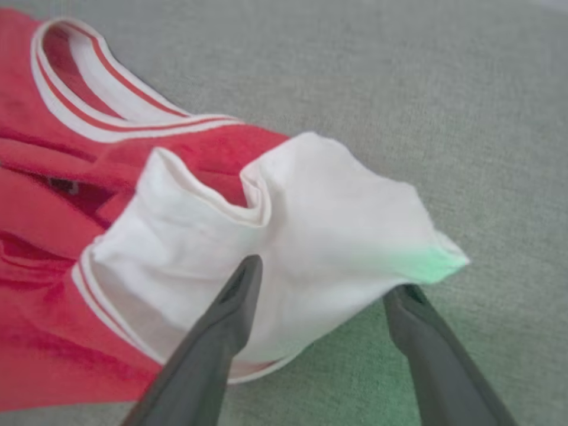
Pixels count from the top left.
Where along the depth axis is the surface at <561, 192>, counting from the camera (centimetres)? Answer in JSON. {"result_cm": 13.6}
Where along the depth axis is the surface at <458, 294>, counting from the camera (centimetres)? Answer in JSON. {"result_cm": 12.6}
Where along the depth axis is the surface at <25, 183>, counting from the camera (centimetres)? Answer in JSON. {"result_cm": 12.3}
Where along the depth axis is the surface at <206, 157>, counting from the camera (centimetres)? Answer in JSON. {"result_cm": 12.8}
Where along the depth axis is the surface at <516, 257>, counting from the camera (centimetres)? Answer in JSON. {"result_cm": 12.8}
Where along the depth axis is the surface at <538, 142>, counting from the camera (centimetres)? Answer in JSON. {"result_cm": 14.7}
